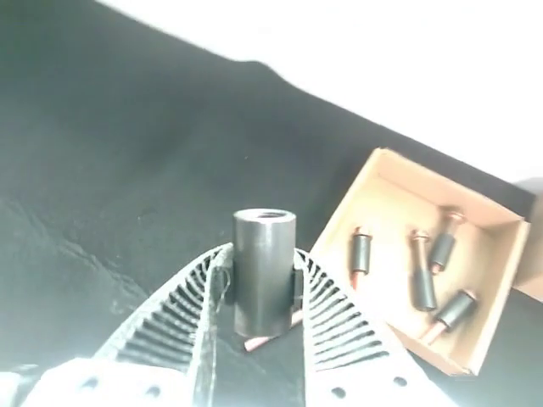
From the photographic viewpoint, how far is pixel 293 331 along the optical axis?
1.123ft

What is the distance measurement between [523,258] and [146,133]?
0.412m

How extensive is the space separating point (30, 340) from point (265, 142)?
296 mm

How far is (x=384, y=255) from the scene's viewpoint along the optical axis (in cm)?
37.3

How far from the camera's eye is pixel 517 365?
0.329 m

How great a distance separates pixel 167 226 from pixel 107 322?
10.2 cm

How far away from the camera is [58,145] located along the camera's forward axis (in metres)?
0.436

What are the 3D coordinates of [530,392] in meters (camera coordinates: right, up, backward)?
(0.219, -0.163, -0.319)

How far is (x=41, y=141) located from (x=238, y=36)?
0.262 m

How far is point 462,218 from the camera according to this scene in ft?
1.265

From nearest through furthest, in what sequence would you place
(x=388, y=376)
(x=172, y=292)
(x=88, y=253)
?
(x=388, y=376), (x=172, y=292), (x=88, y=253)

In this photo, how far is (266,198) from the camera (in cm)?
40.5

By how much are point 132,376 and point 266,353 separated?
0.924 feet

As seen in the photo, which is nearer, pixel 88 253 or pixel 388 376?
pixel 388 376

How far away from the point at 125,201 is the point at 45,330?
137mm

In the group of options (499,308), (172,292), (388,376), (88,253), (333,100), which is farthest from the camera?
(333,100)

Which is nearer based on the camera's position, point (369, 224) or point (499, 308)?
point (499, 308)

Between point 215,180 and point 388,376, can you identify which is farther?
point 215,180

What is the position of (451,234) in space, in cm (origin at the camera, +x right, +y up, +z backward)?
(17.7, -3.5, -37.4)

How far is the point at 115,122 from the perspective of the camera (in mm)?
453

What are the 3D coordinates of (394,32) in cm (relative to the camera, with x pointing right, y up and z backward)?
(11.9, 15.7, -36.7)

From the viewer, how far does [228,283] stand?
0.122 meters

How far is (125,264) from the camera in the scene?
0.368m
